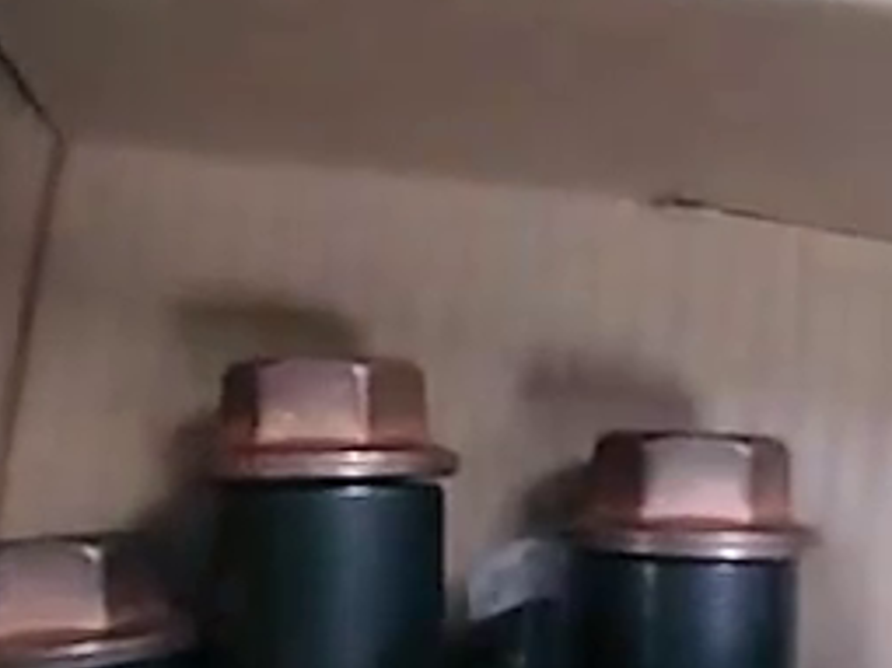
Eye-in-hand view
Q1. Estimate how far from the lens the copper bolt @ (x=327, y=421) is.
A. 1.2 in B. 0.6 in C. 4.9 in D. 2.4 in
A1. C

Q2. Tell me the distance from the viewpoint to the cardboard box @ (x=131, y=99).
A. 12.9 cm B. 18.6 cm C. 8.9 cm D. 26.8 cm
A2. A

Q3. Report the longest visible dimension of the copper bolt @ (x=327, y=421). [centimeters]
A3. 1.7 cm

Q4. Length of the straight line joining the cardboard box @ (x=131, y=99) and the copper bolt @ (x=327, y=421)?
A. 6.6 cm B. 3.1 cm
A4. B

